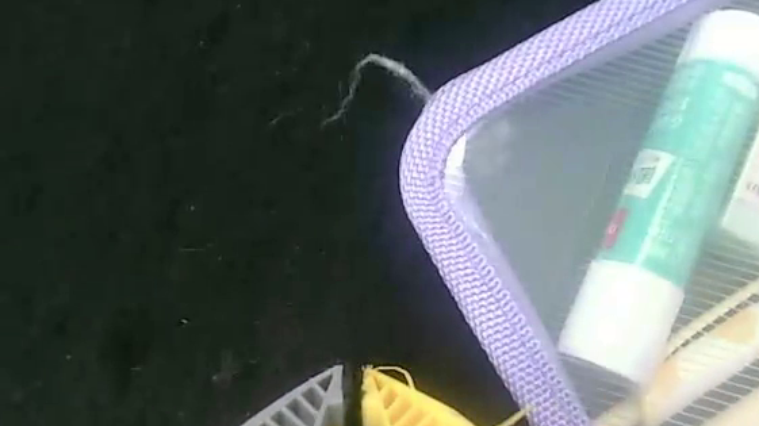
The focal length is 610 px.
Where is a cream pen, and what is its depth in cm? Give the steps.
Position in the image: (708, 361)
Edge pixels: (725, 322), (751, 362)
Span in the image = sqrt((751 - 725)^2 + (362 - 322)^2) = 48 px
Real span ≈ 1.1 cm
Distance from the camera = focal length * real span / span in the image = 610 * 1.1 / 48 = 14.0 cm
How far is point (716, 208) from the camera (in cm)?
14.0
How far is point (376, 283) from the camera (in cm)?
13.7
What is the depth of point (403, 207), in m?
0.138
